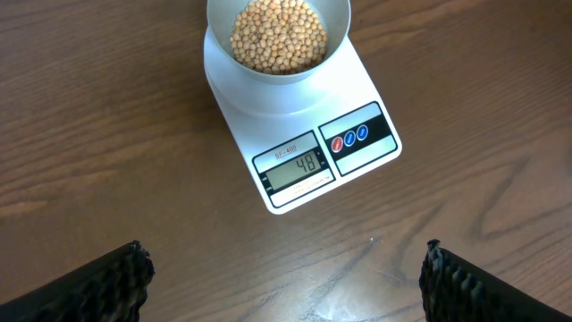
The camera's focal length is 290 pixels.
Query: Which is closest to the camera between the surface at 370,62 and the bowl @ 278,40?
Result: bowl @ 278,40
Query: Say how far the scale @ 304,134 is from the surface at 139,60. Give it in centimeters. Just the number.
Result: 19.8
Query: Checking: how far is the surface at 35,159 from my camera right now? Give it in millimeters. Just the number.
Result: 292
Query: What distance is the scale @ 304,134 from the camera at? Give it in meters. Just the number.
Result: 0.289
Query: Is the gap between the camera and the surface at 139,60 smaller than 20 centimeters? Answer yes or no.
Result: No.
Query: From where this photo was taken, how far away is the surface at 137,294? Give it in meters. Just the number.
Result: 0.093
